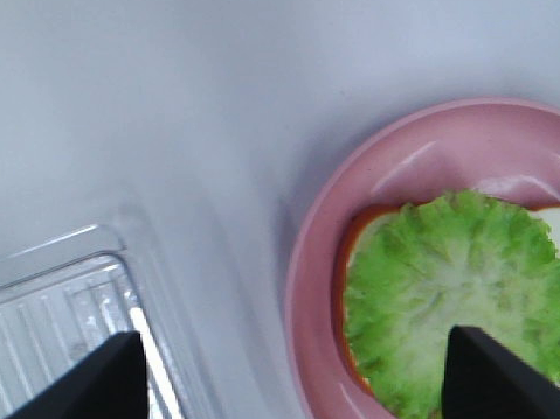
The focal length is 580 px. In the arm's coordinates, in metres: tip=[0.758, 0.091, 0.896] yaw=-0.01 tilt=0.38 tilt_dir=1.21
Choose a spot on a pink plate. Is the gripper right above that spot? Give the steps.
Pink plate: pixel (520, 151)
Where the gripper would land: (241, 277)
Error right in the image ≈ 0.139 m
Error up in the image ≈ 0.066 m
Image right, in the arm's axes = (cos(yaw), sin(yaw)) = (cos(-0.01), sin(-0.01)) = (1.000, -0.010)
Image up, in the arm's axes = (-sin(yaw), cos(yaw)) = (0.010, 1.000)
Move = error right × image right + error up × image up = 0.139 × (1.000, -0.010) + 0.066 × (0.010, 1.000) = (0.140, 0.065) m
Goal = tip + move = (0.758, 0.091) + (0.140, 0.065) = (0.898, 0.156) m
Length of the move = √(0.140² + 0.065²) = 0.154 m
Lined up (within 0.02 m)? 0.154 ≥ 0.02, so no
